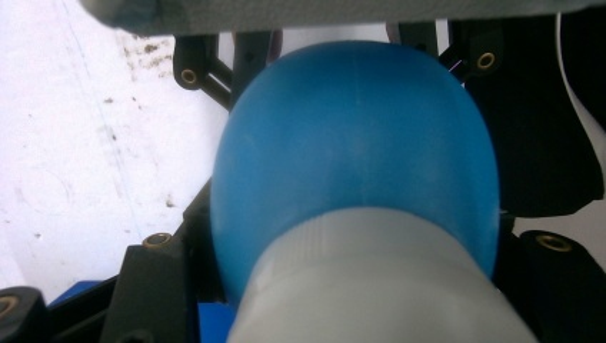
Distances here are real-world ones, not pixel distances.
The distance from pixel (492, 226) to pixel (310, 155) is 4.9 cm.
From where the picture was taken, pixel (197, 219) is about 9.4 cm away.
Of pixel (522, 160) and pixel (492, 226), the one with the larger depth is pixel (522, 160).
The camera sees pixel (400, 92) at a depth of 7.4 cm.
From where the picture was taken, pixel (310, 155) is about 7.3 cm away.
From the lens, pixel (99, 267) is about 32.3 cm away.
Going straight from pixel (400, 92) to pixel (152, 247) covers 7.5 cm.
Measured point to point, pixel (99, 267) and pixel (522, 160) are 46.5 cm apart.
